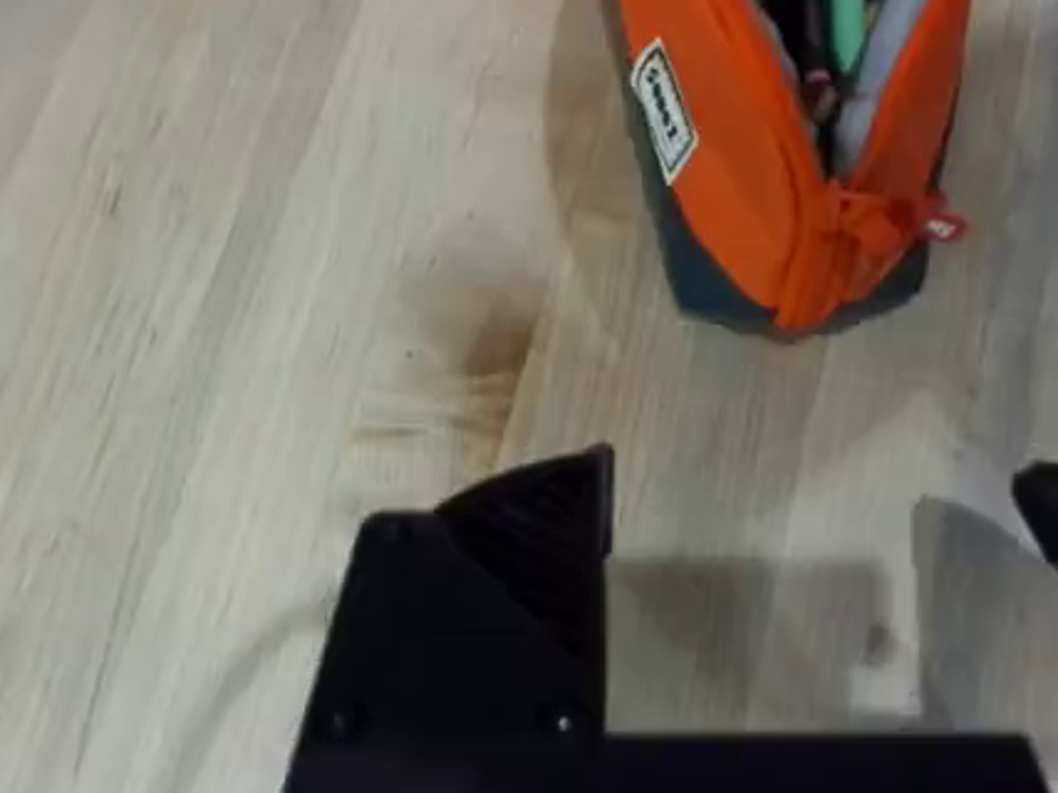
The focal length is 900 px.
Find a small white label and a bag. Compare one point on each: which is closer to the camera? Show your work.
Small white label: pixel (657, 90), depth ~ 25.6 cm
Bag: pixel (796, 199), depth ~ 22.3 cm
Compare the depths: 22.3 < 25.6
Closer: bag
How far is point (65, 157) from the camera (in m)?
0.305
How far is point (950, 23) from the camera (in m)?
0.226
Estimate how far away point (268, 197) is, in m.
0.302
